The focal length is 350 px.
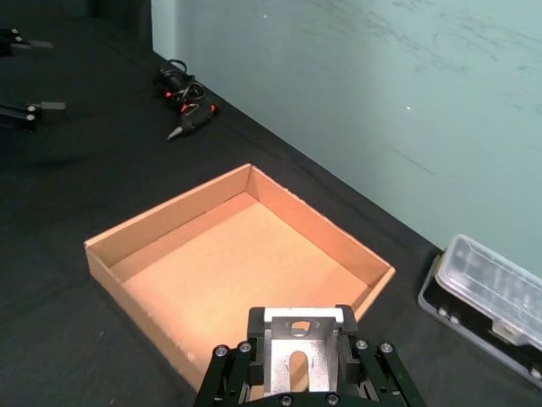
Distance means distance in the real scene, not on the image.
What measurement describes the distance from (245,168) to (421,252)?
241 millimetres

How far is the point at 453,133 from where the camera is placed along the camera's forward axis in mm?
631

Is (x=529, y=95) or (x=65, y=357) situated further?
(x=529, y=95)

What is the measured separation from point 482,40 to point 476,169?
8.49 inches

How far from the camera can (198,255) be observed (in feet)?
1.148

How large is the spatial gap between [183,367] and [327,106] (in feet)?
2.163

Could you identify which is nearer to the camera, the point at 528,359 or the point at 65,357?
the point at 65,357

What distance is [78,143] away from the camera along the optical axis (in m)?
0.429

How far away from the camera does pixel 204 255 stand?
0.352 m

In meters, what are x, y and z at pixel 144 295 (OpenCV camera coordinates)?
(-0.109, 0.079, 0.305)

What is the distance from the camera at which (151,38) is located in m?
0.952

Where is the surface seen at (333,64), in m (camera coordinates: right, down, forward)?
(0.132, -0.292, 0.738)

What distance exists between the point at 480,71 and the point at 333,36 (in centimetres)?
28.8

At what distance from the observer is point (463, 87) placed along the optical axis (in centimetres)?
59.2

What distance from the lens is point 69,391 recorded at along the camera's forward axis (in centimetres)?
24.1

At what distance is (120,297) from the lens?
0.284 meters

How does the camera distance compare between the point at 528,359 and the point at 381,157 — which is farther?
the point at 381,157
